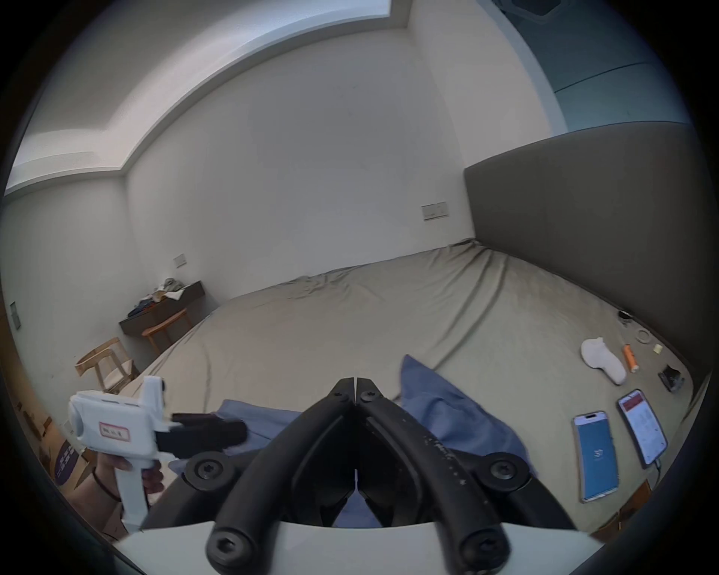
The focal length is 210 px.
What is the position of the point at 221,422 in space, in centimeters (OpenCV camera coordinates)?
(-16.3, 16.0, 18.4)

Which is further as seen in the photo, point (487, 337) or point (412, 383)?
point (487, 337)

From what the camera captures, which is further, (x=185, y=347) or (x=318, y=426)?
(x=185, y=347)

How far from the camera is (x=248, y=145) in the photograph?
1201 mm

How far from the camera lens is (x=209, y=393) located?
491mm

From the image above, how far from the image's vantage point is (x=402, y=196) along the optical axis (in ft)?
4.232

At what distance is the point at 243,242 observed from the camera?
57.57 inches

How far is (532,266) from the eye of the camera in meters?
0.711

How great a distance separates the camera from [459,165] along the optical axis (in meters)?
1.176

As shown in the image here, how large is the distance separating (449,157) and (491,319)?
117.9cm

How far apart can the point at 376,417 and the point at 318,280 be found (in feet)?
4.330

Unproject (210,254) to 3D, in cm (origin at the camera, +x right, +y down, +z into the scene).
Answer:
(-126.4, -28.5, 150.7)

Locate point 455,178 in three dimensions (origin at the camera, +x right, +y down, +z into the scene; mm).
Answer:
(641, -731, 1212)

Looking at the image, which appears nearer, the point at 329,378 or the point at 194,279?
the point at 329,378

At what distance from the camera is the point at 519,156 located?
57.4cm

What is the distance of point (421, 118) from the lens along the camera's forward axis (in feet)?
3.572

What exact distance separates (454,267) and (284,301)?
91.1 cm

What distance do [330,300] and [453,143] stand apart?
4.243ft

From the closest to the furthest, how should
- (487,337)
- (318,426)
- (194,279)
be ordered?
(318,426)
(487,337)
(194,279)

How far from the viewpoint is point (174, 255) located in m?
1.526

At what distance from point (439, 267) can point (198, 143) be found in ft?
6.877

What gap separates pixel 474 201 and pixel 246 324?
1.480 meters

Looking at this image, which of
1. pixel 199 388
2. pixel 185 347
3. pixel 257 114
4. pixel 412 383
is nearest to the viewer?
pixel 412 383
